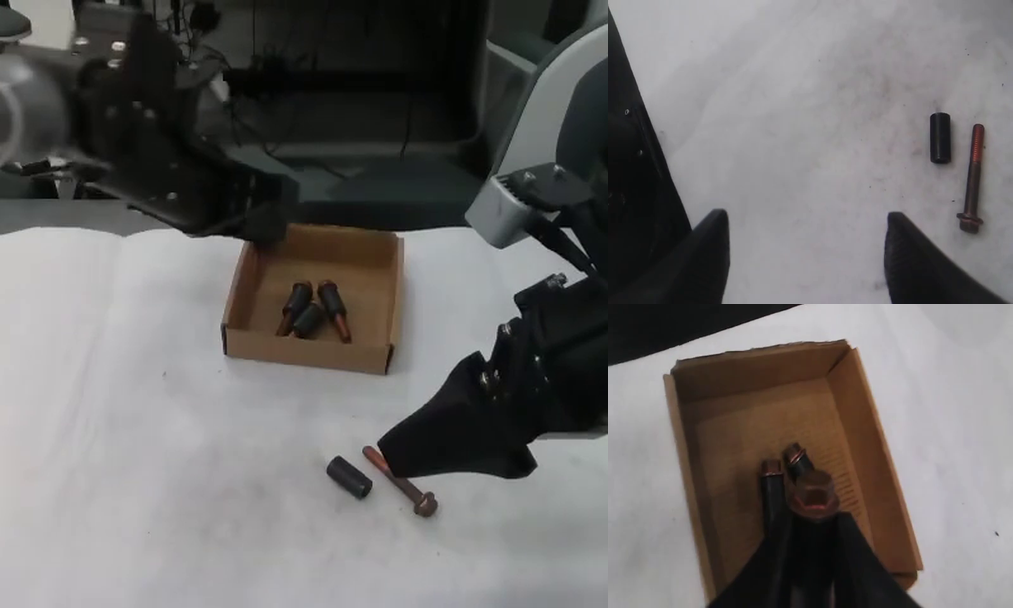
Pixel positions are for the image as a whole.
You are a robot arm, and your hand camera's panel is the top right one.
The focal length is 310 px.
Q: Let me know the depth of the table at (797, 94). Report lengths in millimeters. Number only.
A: 330
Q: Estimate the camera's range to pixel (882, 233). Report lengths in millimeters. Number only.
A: 267
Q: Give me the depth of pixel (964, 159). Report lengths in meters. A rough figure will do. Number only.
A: 0.26
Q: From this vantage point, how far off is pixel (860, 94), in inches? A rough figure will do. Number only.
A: 12
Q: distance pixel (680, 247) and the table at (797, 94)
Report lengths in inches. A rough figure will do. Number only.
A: 10
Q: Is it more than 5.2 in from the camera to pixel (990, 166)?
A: Yes.
